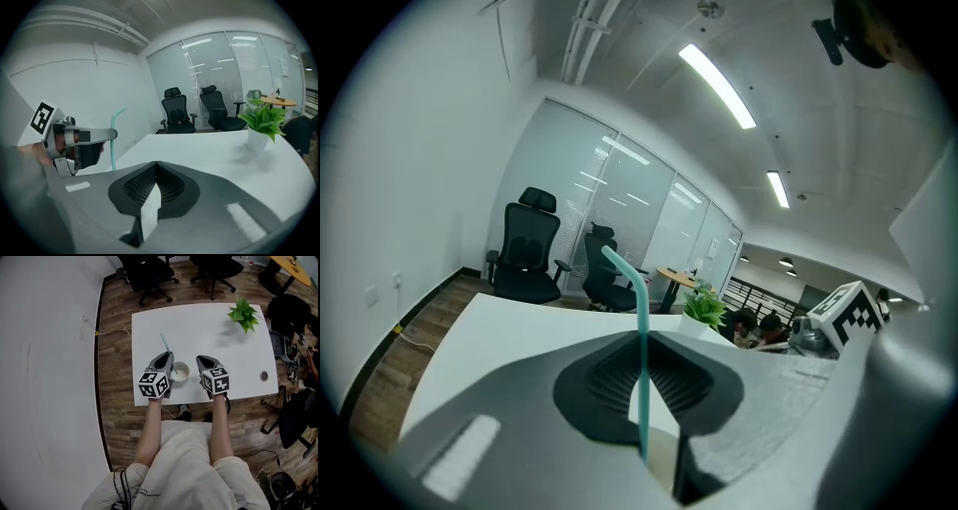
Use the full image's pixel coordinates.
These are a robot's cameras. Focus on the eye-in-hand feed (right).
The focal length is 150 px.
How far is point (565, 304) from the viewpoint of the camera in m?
1.803

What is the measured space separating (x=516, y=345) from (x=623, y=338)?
0.296 m

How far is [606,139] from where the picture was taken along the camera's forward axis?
1657 mm

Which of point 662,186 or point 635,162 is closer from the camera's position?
point 635,162

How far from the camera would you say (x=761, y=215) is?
3.575 metres

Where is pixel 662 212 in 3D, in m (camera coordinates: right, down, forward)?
(0.351, -0.699, 2.333)

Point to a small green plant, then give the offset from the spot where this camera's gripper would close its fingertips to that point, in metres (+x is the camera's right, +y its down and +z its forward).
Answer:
[700,309], offset (0.195, 0.127, 0.356)

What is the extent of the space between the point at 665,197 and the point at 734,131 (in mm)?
1834

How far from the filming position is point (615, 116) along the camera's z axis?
1592 millimetres

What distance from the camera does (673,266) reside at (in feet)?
9.027

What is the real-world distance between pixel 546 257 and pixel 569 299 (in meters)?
0.888

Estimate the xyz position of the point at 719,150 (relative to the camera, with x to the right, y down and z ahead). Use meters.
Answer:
(1.637, -2.170, 2.503)

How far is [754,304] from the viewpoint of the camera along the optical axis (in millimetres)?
3262

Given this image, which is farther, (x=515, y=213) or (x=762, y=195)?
(x=762, y=195)

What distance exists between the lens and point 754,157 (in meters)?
2.237

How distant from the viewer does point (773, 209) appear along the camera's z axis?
10.485ft

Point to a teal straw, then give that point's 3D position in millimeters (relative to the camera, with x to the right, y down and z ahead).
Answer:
(639,300), at (-1, 34, 114)

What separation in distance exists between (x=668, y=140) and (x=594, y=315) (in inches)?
103.82
